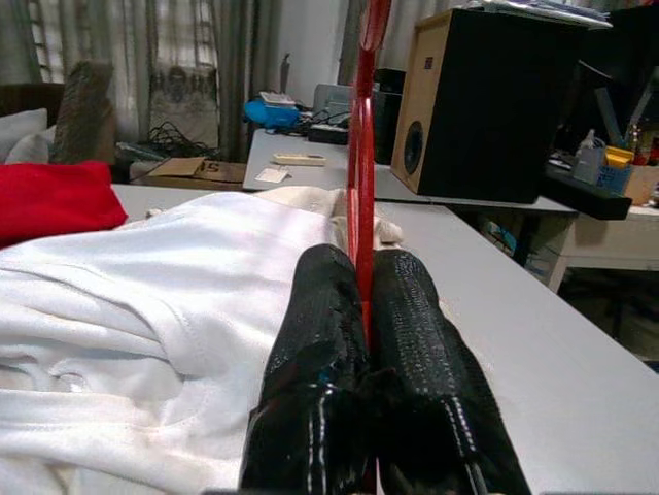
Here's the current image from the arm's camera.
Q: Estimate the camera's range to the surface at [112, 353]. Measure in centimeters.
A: roughly 17.7 centimeters
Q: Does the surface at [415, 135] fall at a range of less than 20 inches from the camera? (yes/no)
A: no
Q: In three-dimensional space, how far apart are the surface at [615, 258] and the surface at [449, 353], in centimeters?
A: roughly 112.4 centimeters
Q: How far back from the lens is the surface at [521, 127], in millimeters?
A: roughly 849 millimeters
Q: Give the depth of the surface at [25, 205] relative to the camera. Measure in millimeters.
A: roughly 392 millimeters
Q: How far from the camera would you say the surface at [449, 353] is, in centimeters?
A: roughly 6.1 centimeters
